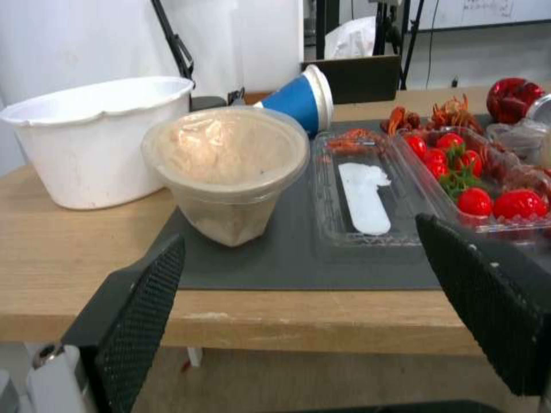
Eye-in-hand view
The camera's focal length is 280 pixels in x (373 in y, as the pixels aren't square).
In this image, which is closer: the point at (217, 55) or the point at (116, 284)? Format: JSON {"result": "point at (116, 284)"}
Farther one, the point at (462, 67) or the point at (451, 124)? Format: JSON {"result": "point at (462, 67)"}
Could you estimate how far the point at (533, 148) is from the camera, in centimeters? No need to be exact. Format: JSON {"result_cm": 31}
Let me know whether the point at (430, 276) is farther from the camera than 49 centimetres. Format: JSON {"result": false}
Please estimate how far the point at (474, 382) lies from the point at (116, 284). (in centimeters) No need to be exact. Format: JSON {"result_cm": 125}
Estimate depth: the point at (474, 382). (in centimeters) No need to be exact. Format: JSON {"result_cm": 98}
